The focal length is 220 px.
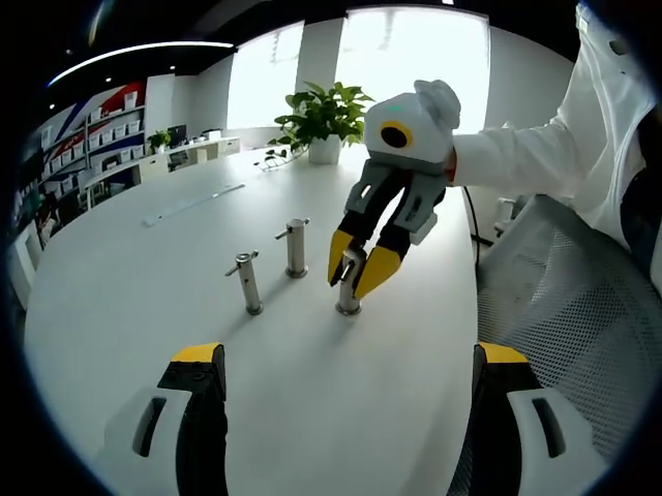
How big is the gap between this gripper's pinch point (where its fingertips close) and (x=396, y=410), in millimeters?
74

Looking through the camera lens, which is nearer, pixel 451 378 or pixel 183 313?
pixel 451 378

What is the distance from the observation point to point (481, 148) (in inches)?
7.53

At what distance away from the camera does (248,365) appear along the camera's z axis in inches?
5.92

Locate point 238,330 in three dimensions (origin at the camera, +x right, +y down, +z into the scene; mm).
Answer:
(-100, 74, 178)

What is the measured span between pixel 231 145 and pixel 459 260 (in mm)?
3473

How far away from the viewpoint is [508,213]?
1.543 m

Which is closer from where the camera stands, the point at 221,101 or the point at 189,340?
the point at 189,340

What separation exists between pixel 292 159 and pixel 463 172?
2.724 ft

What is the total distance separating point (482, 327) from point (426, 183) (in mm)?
202

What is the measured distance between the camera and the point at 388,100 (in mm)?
145

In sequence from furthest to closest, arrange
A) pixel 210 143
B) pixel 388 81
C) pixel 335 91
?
1. pixel 210 143
2. pixel 388 81
3. pixel 335 91

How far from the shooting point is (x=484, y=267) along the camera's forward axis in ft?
0.968

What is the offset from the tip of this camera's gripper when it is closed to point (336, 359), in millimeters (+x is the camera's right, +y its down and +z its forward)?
(-10, 32, 53)

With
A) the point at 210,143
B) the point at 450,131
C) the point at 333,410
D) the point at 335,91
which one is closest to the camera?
the point at 333,410

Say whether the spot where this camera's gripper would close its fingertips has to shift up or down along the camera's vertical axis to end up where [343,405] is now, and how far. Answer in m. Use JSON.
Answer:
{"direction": "down", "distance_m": 0.057}

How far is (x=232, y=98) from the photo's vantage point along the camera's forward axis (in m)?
2.995

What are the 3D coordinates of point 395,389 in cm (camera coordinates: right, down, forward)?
(4.1, 11.1, 14.8)

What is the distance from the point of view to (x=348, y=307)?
0.211m

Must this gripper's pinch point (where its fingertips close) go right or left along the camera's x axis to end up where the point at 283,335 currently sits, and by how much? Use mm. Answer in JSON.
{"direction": "left", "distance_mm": 59}

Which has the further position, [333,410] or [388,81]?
[388,81]

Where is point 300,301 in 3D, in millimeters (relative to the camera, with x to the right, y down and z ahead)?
(-47, 52, 222)

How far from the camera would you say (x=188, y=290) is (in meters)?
0.205

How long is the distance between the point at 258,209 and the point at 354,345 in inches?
13.26

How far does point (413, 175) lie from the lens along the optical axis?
191mm

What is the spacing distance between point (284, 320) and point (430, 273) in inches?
7.93

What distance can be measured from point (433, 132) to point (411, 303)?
17.8cm
